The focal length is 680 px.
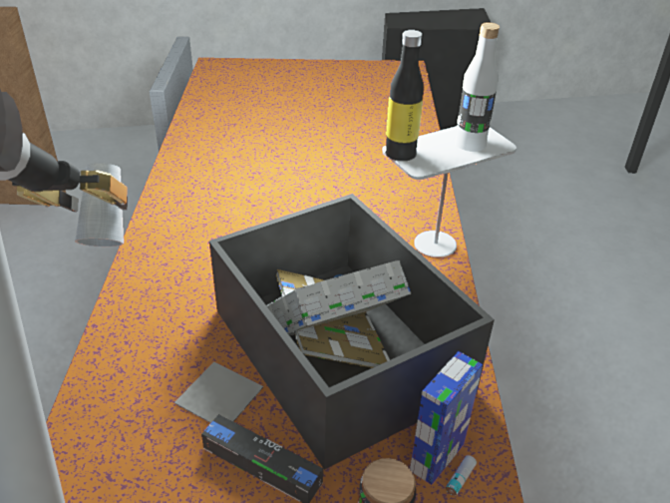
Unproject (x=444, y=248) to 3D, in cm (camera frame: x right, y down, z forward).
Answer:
(23.1, -0.7, 145.1)

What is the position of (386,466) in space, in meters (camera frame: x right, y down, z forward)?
(0.068, 0.287, 0.913)

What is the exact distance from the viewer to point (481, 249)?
2.81 metres

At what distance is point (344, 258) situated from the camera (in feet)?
4.56

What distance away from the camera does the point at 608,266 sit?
2739mm

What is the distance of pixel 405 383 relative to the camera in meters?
1.02

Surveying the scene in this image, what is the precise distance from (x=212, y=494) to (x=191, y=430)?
0.12 meters

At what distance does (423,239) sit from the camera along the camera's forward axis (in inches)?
58.00

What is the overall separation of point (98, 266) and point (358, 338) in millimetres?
1787

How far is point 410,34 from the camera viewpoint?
115.3 cm

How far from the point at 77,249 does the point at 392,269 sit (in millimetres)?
1961

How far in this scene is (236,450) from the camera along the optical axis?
1.01 meters

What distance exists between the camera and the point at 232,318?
1.21 metres

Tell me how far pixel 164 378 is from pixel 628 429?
1.57 metres

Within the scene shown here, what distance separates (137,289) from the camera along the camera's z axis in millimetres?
1333

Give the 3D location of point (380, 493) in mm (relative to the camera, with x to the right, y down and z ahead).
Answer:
(58, 312, 881)

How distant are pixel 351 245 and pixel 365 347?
0.28m

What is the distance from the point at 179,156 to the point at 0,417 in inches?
46.81
